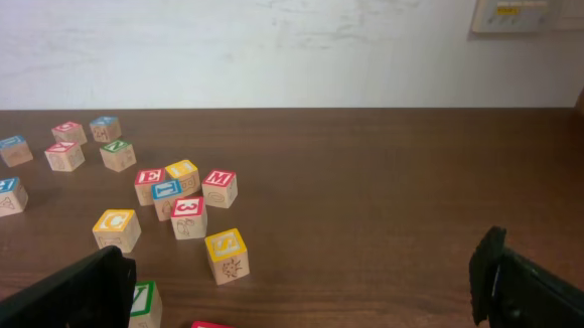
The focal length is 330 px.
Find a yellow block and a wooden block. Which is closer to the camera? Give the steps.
Yellow block: pixel (226, 244), depth ~ 28.7 cm
Wooden block: pixel (4, 196), depth ~ 35.6 cm
Compare the depths: 28.7 < 35.6
Closer: yellow block
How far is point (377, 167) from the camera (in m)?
0.452
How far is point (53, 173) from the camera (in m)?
0.440
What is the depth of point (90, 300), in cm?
7.5
